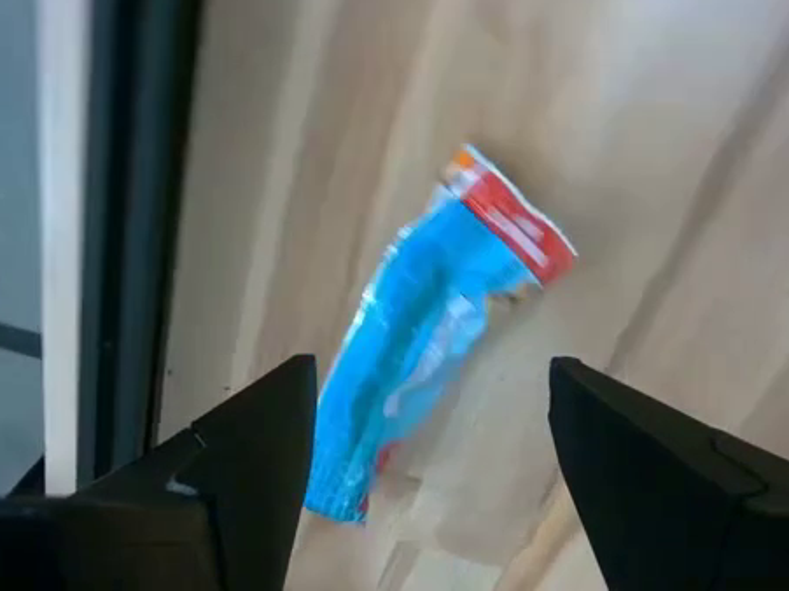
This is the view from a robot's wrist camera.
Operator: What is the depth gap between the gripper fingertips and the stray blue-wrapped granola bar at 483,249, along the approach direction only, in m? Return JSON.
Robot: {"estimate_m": 0.038}
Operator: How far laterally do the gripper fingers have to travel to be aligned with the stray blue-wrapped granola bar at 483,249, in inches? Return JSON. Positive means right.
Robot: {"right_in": 0.6}
